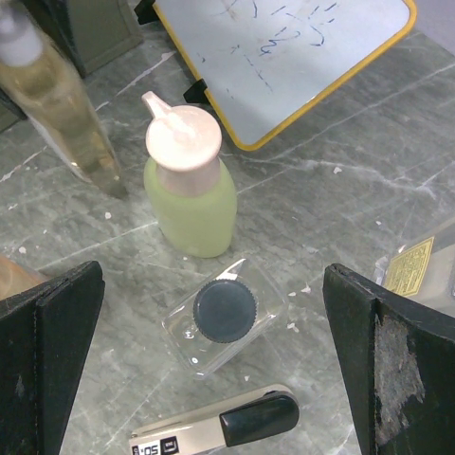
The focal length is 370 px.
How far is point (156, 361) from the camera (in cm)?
36.1
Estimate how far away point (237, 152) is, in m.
0.440
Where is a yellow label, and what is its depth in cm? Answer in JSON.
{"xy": [406, 270], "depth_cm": 31.1}
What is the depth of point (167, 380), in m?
0.356
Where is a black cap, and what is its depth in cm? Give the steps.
Pixel: (225, 303)
Opposite edges: (193, 310), (256, 310)
Size in pixels = 256 − 193 = 63 px
True size ≈ 3.4 cm
Depth = focal length × true size ÷ size in pixels = 370 × 3.4 ÷ 63 = 20.0 cm
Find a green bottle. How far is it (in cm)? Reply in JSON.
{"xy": [189, 187], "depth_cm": 25.3}
